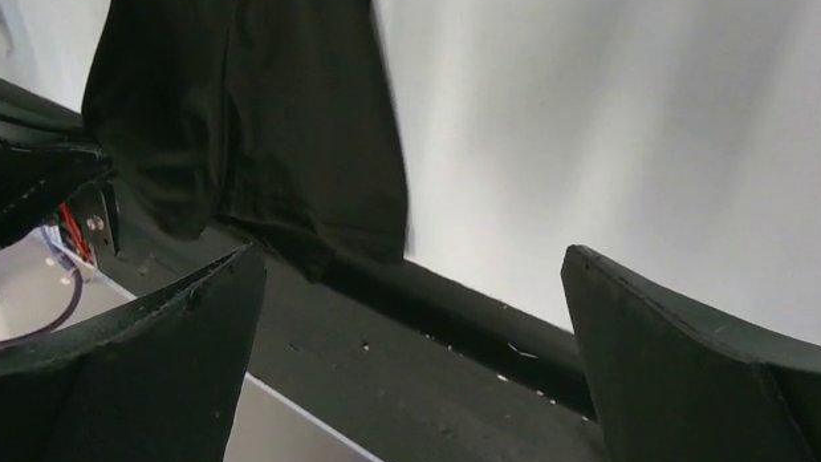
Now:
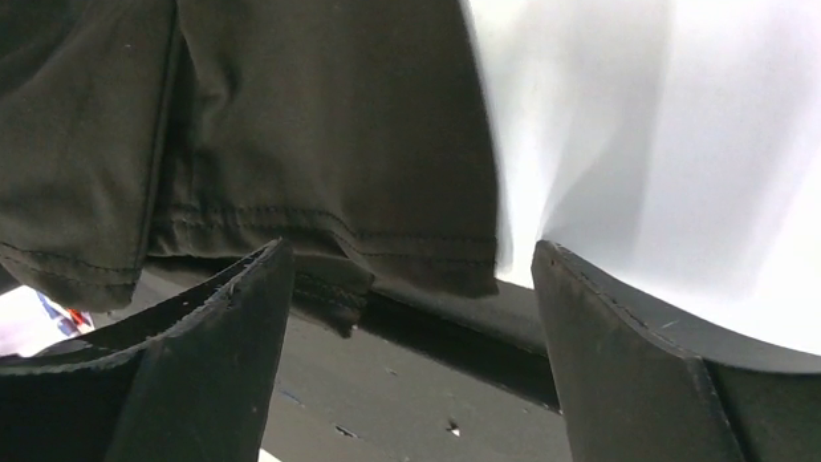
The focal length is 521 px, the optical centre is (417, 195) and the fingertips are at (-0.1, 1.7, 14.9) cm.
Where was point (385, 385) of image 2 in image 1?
[325, 318]
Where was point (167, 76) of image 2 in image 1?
[224, 115]
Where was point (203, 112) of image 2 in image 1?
[246, 137]
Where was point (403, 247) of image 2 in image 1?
[350, 234]
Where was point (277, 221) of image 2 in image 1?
[282, 206]
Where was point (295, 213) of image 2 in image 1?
[292, 203]
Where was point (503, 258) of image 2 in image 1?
[408, 246]
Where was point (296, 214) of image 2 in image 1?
[293, 204]
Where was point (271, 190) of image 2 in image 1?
[282, 187]
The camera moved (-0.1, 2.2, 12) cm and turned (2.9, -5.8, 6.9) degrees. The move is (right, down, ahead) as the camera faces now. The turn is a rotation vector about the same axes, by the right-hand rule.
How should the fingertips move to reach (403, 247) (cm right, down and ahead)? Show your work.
Match in image 1: (350, 234)
Lens distortion: small
Without the rotation = (350, 234) rotated by (-2.9, 5.8, -6.9) degrees = (410, 265)
Disparity in y = 265 - 247 = 18 px
Pixels from centre = 265 - 195 = 70 px
Depth = (focal length * move down - pixels from centre * move ahead) / disparity = (521 * 2.2 - 70 * 12) / 18 = (1146.2 - 840) / 18 = 306.2 / 18 = 17.0 cm
Right of the camera = (x - centre x) * depth / focal length = (403 - 417) * 17.0 / 521 = -0.5 cm
Down from the camera = (y - centre y) * depth / focal length = (247 - 195) * 17.0 / 521 = 1.7 cm
From the fingertips = (right, down, depth) - fingertips = (-0.5, 1.7, 17.0) - (-0.1, 1.7, 14.9) = (-0.4, 0.0, 2.1) cm
If I closed now, would that point be between the fingertips? maybe
